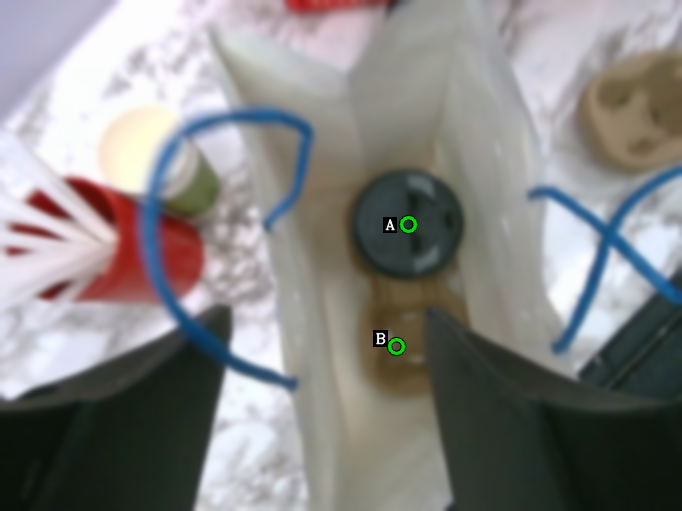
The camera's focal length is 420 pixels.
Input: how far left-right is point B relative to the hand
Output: Estimate: 62mm right.
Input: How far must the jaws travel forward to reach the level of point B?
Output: 130mm from the fingertips.
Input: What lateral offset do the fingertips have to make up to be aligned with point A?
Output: Roughly 57mm right.
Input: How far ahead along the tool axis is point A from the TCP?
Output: Point A is 150mm ahead.
